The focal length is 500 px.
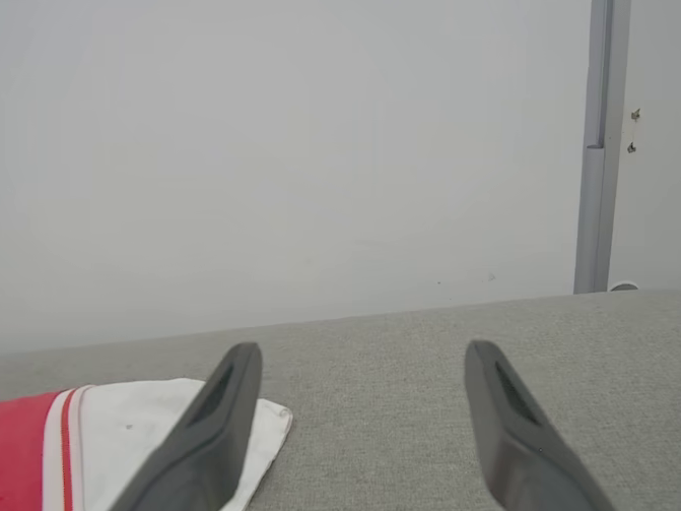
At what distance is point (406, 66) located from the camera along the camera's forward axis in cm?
52.7

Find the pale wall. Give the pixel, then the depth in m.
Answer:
[108, 108], 0.539 m

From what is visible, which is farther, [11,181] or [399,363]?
[11,181]

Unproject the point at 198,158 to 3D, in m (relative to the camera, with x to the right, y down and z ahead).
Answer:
(-0.157, -0.106, 0.560)

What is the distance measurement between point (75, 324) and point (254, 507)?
0.476 m

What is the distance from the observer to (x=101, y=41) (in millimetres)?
514

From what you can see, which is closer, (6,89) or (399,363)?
(399,363)

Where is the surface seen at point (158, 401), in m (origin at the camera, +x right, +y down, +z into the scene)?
(-0.099, 0.080, 0.274)

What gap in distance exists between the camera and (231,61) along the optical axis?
0.523 m

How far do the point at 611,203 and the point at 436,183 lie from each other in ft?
0.770

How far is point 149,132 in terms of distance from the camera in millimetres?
549

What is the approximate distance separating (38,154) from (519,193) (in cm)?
53.9

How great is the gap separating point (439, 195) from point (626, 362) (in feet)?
0.945

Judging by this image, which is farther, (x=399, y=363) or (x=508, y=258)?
(x=508, y=258)

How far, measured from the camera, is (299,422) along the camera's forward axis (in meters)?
0.318

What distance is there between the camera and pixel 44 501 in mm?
229

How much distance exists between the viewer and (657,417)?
286 mm

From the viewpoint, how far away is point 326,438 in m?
0.303
